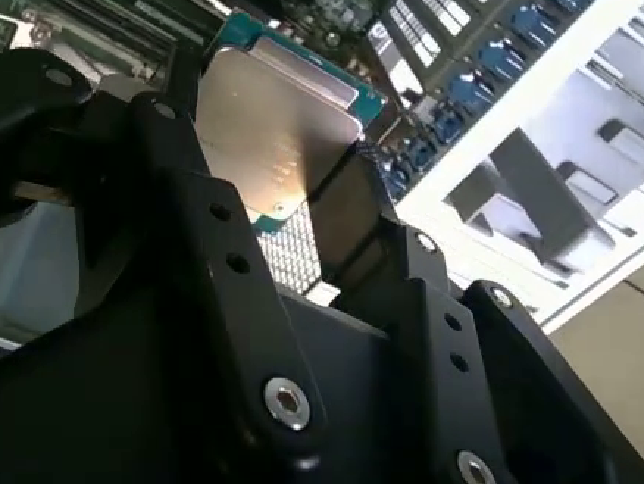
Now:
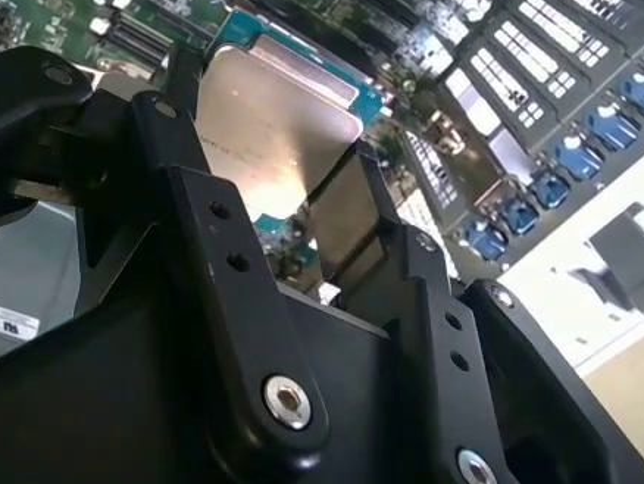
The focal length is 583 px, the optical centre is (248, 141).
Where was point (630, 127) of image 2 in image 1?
[517, 59]
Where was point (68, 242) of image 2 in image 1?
hidden
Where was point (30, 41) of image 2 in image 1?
out of view
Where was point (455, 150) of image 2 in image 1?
hidden
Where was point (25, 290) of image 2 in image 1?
out of view
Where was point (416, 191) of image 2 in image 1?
hidden
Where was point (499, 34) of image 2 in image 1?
out of view
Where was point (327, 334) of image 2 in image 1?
on the gripper
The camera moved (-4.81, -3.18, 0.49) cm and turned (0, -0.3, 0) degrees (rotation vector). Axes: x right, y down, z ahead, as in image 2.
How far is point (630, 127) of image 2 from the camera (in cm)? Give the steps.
Match in image 1: (517, 59)
Lens distortion: small
Corrected for the turn = (517, 59) rotated by (0, 0.3, 0) degrees = (521, 59)
Disparity in x = 521 - 630 = -109 px
Pixels from centre = 521 - 248 = 273 px
Depth = (focal length * move right - pixels from centre * move ahead) / disparity = (583 * (-4.81) - 273 * 0.49) / (-109) = (-2804.23 - 133.77) / (-109) = -2938 / (-109) = 27.0 cm
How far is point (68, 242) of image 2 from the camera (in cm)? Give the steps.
Match in image 1: hidden, so can't triangulate
Estimated depth ~ 41.1 cm
